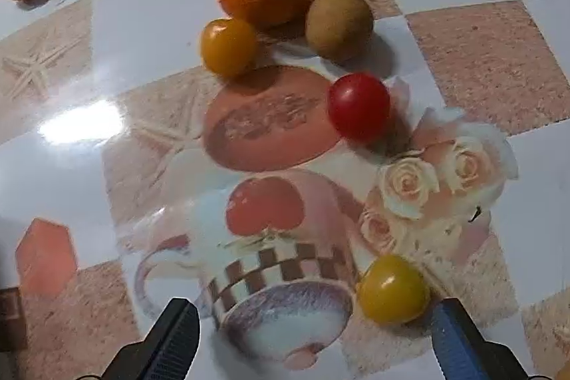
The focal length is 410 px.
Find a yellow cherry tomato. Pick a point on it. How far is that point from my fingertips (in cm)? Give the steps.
Where the fingertips would meet: at (314, 304), depth ≈ 13.1 cm
Yellow cherry tomato: at (392, 289), depth ≈ 11.8 cm
Ahead = object depth − fingertip depth = 11.8 − 13.1 = -1.3 cm
Right of the fingertips ≈ 2.3 cm
Down from the fingertips ≈ -0.8 cm
Straight-line distance = √(ahead² + right² + down²) = √((-1.3)² + 2.3² + (-0.8)²) = 2.8 cm
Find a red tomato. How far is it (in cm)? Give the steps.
Pixel: (358, 107)
Opposite edges: (341, 76), (380, 140)
Span in the image = √((380 − 341)² + (140 − 76)²) = 75 px
Actual span ≈ 2.5 cm
Distance from the camera = focal length × actual span ÷ span in the image = 410 × 2.5 ÷ 75 = 13.7 cm
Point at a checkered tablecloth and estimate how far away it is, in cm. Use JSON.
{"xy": [478, 54], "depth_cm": 15.7}
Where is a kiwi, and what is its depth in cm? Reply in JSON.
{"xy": [338, 24], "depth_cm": 13.4}
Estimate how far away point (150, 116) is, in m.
0.146
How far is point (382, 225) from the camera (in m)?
0.140
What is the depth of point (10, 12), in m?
0.158
